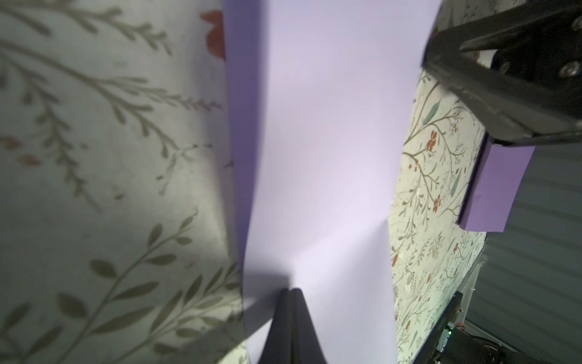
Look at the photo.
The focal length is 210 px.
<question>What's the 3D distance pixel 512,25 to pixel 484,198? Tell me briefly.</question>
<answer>Straight-line distance, pixel 512,25 to pixel 484,198: 23.7 centimetres.</answer>
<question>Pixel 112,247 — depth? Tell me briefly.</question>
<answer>The scene depth at pixel 112,247 is 5.2 centimetres.</answer>
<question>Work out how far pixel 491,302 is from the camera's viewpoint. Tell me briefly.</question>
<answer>From the lens, pixel 491,302 is about 58.0 centimetres away.</answer>
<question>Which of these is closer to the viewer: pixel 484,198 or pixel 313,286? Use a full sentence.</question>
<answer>Of pixel 484,198 and pixel 313,286, the shallower in depth is pixel 313,286.</answer>
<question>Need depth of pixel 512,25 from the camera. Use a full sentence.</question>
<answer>The estimated depth of pixel 512,25 from the camera is 10.2 centimetres.</answer>
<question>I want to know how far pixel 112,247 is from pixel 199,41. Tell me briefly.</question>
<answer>distance from pixel 112,247 to pixel 199,41 is roughly 5.4 centimetres</answer>
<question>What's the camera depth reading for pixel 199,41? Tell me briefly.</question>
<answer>Measured from the camera, pixel 199,41 is 5.2 centimetres away.</answer>
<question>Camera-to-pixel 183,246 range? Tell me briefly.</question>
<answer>Pixel 183,246 lies at roughly 6.3 centimetres from the camera.</answer>
